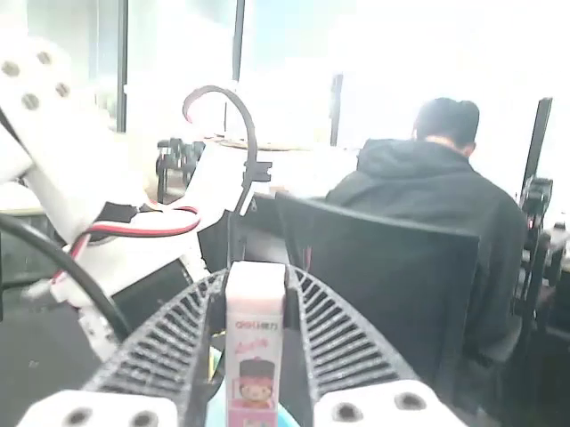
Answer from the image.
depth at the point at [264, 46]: 295.9 centimeters.
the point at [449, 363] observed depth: 65.4 centimeters.
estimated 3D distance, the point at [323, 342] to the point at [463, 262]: 58.6 centimeters.
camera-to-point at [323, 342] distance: 9.3 centimeters.
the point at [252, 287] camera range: 12.1 centimeters.
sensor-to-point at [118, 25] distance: 289.8 centimeters.
